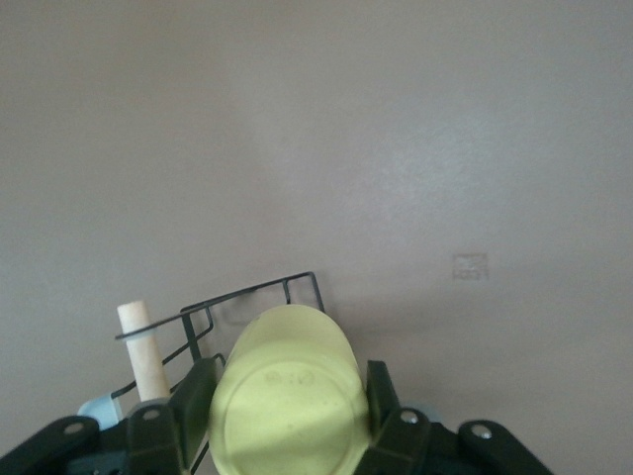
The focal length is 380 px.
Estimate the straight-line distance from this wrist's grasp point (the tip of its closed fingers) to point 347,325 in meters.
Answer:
0.19

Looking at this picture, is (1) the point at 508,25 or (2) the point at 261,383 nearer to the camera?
(2) the point at 261,383

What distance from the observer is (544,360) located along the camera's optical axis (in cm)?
32.0

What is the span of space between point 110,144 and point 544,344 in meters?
0.45

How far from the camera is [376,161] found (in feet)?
1.13

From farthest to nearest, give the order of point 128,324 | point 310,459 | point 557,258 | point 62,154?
point 62,154 → point 557,258 → point 128,324 → point 310,459

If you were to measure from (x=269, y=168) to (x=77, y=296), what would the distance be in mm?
237

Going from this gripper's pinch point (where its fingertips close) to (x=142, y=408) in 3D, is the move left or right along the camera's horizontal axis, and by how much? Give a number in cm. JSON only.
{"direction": "left", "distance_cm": 4.1}

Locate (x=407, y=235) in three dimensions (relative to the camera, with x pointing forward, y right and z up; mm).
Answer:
(340, 79, 4)

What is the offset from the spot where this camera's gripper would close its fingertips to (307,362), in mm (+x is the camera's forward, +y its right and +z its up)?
(-31, 7, 17)

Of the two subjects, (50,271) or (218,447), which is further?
(50,271)

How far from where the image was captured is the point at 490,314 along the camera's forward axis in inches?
12.91

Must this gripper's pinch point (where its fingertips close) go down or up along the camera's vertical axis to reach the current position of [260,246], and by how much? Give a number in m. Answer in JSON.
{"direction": "up", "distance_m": 0.052}

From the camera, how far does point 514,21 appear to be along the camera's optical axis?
32.8 centimetres

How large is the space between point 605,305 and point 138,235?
1.394ft

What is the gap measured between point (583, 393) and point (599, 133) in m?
0.22

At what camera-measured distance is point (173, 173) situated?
14.70 inches

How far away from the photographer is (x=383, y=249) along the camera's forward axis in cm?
34.3

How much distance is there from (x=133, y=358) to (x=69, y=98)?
0.33 meters

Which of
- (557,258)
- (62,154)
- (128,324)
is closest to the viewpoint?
(128,324)

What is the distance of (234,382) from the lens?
0.13 meters

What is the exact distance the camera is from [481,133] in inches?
13.05

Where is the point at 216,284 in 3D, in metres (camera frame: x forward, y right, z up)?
(0.366, -0.098, -0.043)

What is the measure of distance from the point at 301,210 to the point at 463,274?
0.15 metres

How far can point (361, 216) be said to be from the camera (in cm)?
34.6

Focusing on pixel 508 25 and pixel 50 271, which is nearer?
pixel 508 25

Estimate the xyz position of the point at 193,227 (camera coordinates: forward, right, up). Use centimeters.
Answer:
(37.0, -12.1, 1.2)
